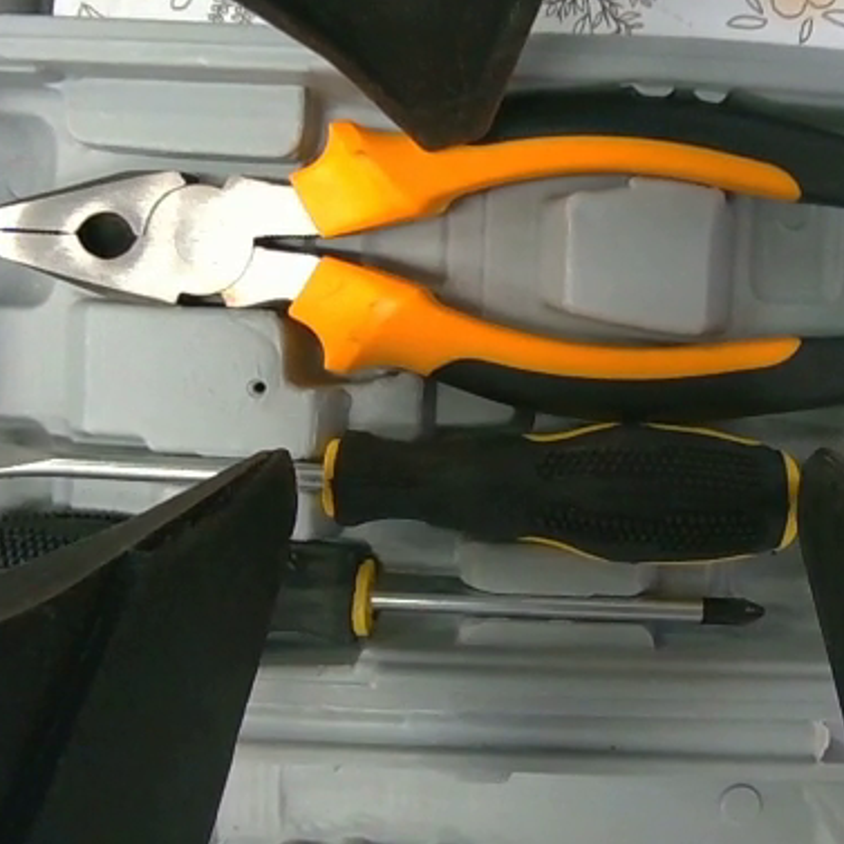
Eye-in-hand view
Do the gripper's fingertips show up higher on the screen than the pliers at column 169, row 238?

no

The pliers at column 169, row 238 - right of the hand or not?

no

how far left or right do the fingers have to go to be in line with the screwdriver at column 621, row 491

1.3 centimetres right

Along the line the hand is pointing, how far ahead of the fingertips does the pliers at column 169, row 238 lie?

3.6 centimetres

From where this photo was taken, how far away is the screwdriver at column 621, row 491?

15.1 centimetres

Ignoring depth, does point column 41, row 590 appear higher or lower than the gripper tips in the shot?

lower

